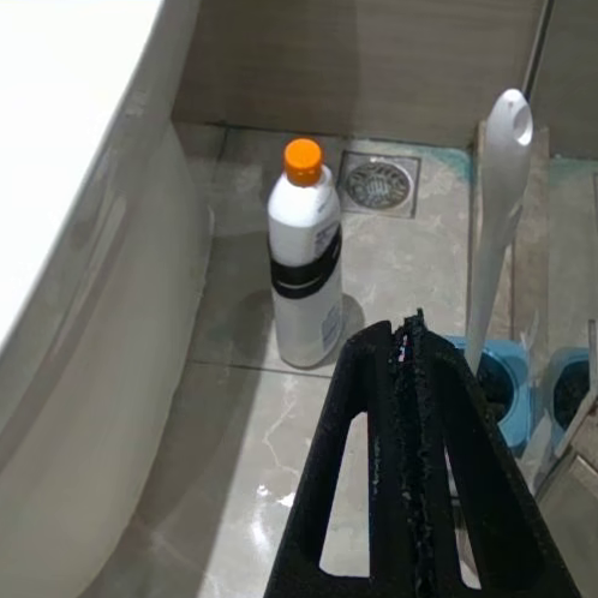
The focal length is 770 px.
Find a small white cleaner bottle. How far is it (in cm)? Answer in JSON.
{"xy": [305, 203], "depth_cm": 64.4}
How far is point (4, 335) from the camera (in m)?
0.38
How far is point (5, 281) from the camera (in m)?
0.40
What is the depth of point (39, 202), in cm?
42.3
